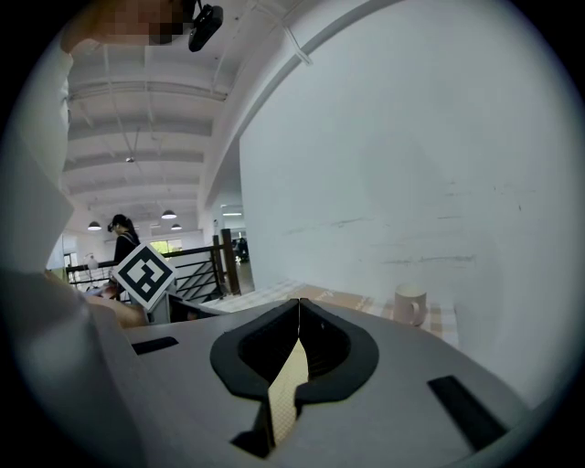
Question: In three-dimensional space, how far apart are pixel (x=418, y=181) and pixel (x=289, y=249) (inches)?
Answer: 25.9 inches

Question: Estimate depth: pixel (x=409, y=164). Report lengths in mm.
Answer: 317 millimetres

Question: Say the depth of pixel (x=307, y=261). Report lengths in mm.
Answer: 676 millimetres

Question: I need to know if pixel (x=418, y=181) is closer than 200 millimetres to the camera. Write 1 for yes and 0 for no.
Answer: 0

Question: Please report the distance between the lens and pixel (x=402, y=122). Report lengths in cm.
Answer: 29.8 centimetres

